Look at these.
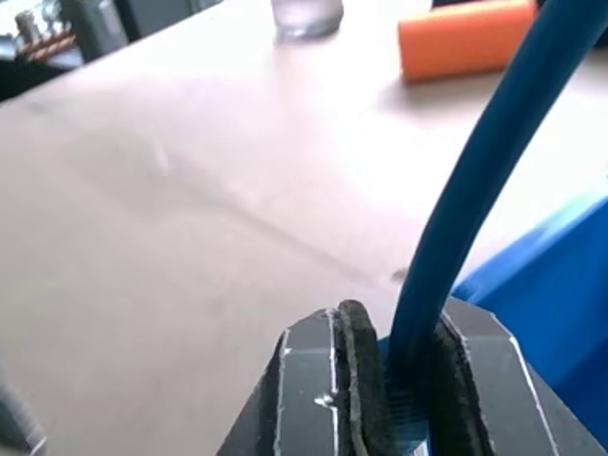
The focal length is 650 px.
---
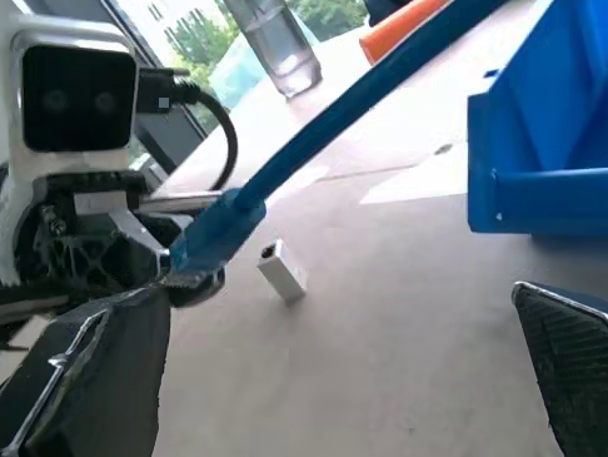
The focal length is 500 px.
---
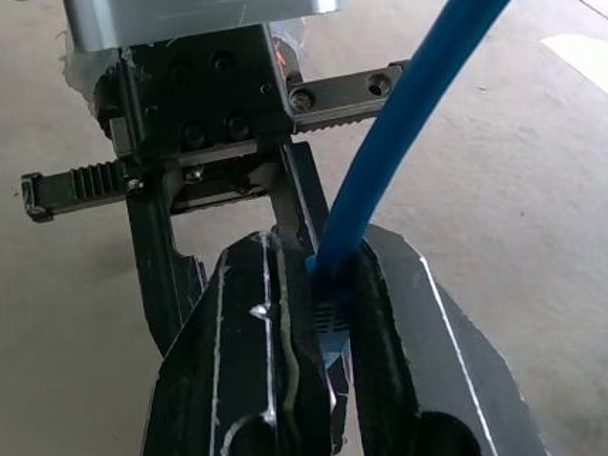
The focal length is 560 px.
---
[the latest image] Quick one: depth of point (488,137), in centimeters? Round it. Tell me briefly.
It's 24 centimeters away.
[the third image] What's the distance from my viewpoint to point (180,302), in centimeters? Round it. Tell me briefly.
About 13 centimeters.
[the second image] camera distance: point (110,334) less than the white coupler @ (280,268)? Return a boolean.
true
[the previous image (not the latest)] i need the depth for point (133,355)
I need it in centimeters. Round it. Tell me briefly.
Point (133,355) sits about 8 centimeters away.
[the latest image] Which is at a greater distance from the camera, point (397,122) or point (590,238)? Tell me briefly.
Looks like point (590,238).
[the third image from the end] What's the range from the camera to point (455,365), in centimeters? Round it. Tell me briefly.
I'd say 7 centimeters.
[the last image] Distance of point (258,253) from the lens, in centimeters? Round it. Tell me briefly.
Roughly 8 centimeters from the viewpoint.
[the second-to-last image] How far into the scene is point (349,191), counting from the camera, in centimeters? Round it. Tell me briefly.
About 40 centimeters.
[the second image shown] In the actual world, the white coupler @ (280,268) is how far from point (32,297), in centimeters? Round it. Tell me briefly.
Roughly 16 centimeters in a straight line.
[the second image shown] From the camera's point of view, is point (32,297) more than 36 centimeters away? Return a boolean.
false
